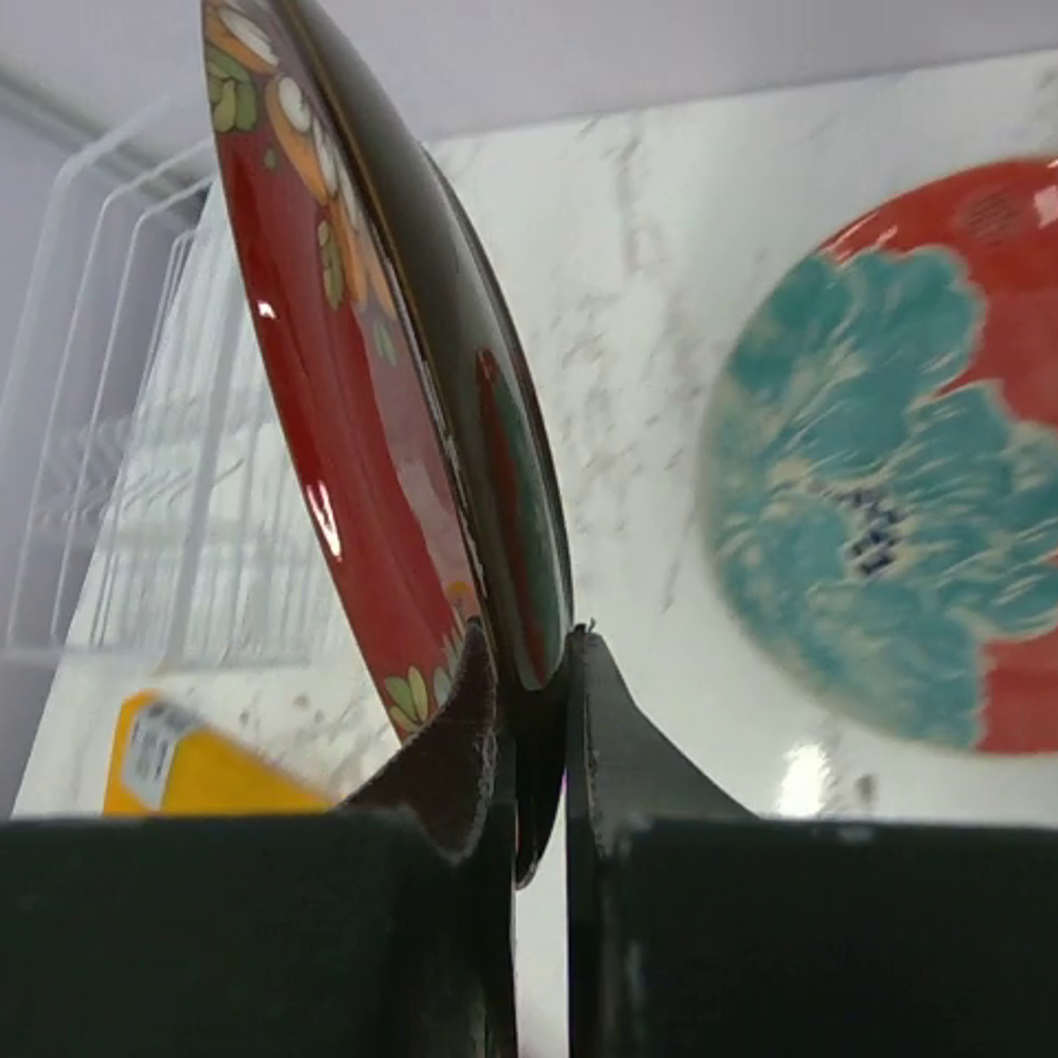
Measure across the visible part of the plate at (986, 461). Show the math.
Real size ≈ 21.0 cm
Opposite edges: (983, 168), (983, 750)
Size in pixels = 750 - 168 = 582 px
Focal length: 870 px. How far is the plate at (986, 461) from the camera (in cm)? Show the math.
Distance from the camera = focal length * real size / size in pixels = 870 * 21.0 / 582 = 31.4 cm
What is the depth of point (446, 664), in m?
0.184
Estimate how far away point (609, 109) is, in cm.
50.1
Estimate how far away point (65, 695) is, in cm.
74.4
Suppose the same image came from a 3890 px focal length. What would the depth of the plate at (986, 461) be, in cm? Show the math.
Distance from the camera = focal length * real size / size in pixels = 3890 * 21.0 / 582 = 140.4 cm
